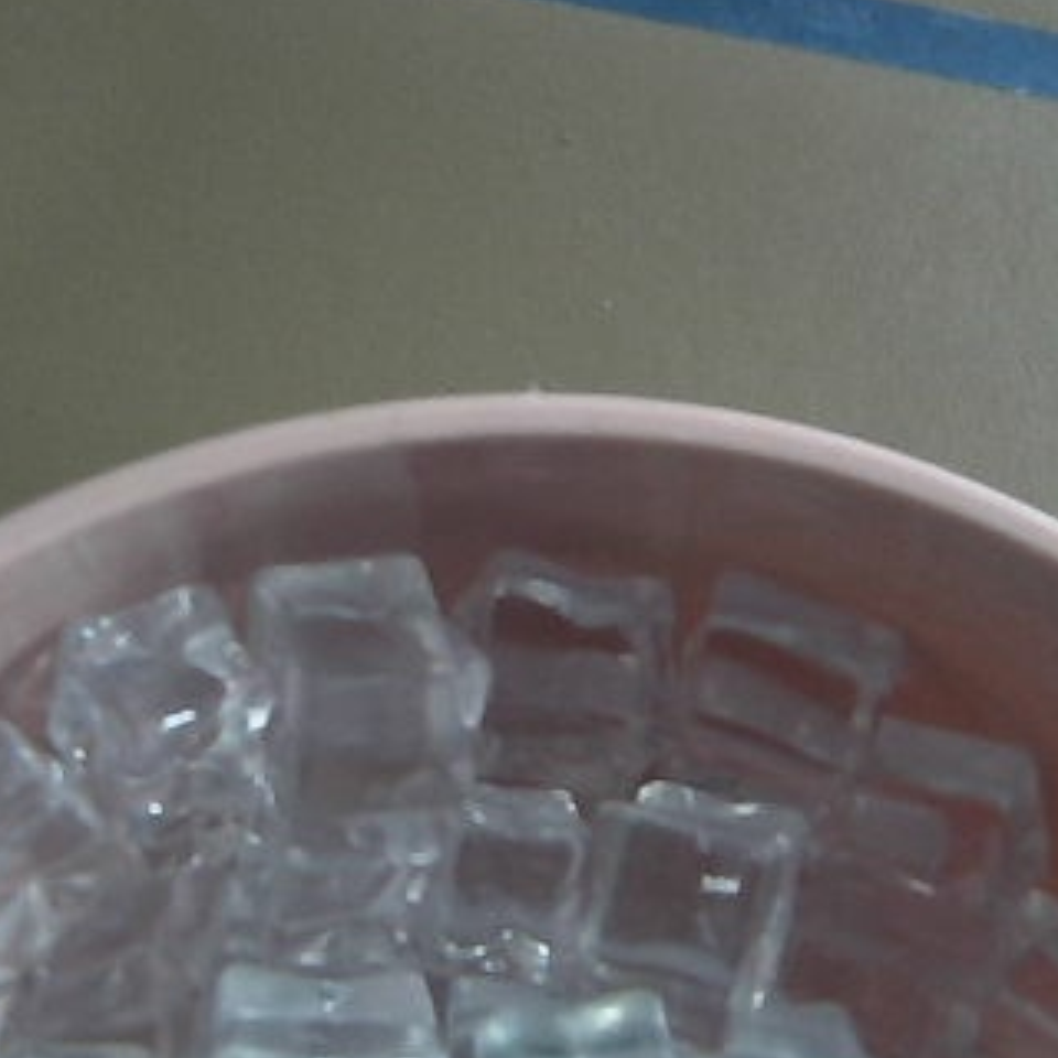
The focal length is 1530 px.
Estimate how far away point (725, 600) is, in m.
0.179
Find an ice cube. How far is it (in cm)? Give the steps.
Position in the image: (576, 646)
Endpoints: (534, 784), (576, 573)
Size in the image = sqrt((576 - 534)^2 + (784 - 573)^2) = 215 px
Actual size: about 2.5 cm
Depth = focal length * actual size / size in the image = 1530 * 2.5 / 215 = 17.8 cm
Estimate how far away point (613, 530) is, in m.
0.169
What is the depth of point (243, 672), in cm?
17.2
